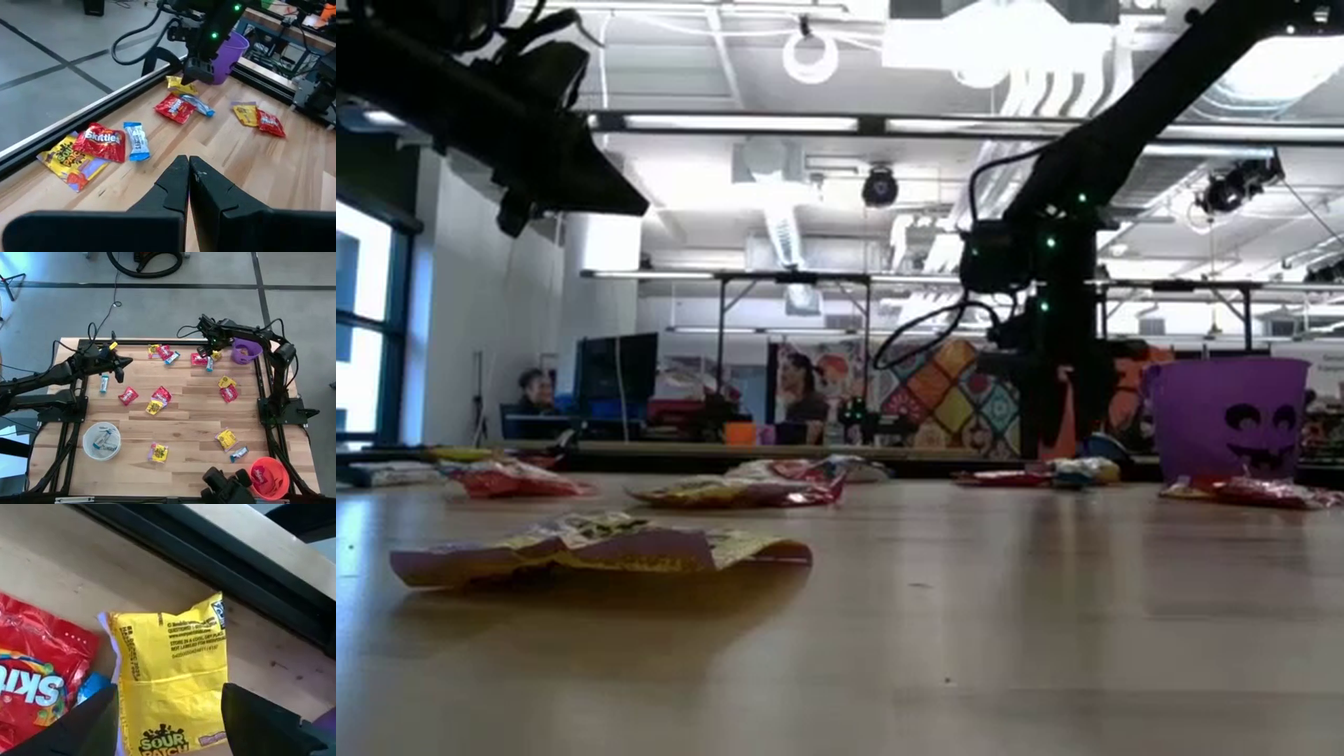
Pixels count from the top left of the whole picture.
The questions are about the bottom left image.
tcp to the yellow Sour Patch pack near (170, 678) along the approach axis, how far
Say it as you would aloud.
eighteen millimetres
